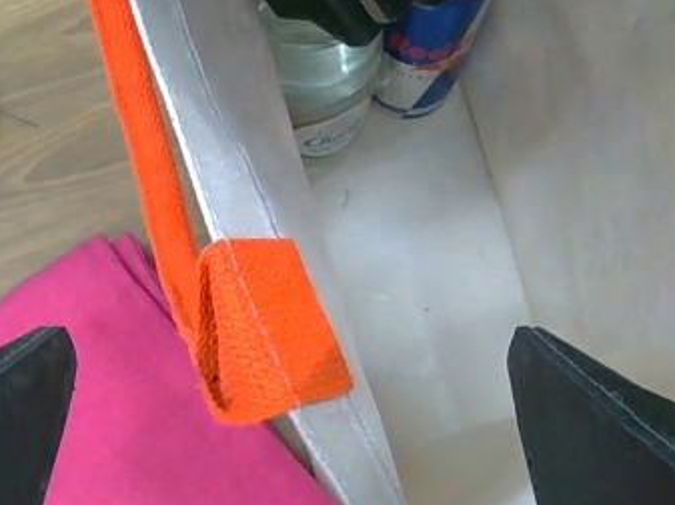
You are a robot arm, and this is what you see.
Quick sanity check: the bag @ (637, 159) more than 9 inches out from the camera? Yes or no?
Yes

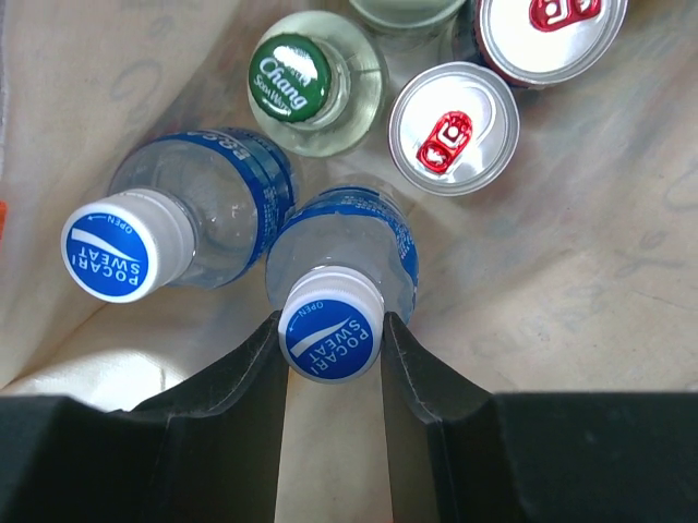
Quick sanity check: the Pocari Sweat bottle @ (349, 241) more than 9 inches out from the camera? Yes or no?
No

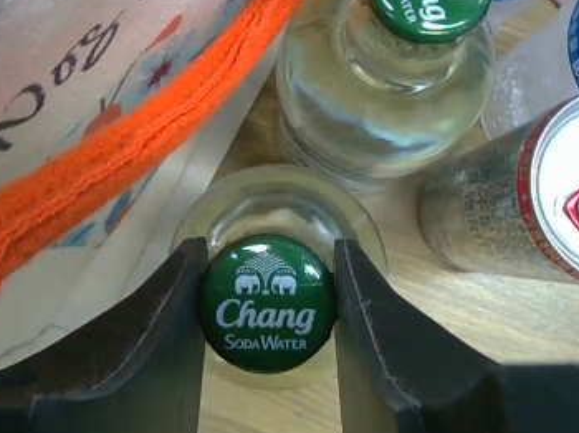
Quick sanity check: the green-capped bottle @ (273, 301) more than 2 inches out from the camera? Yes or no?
Yes

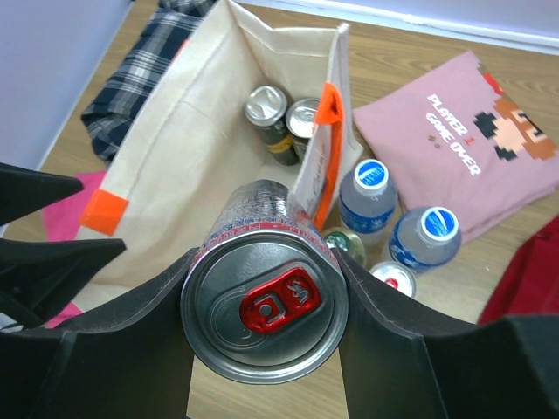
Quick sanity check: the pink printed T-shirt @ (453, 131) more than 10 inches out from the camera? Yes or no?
Yes

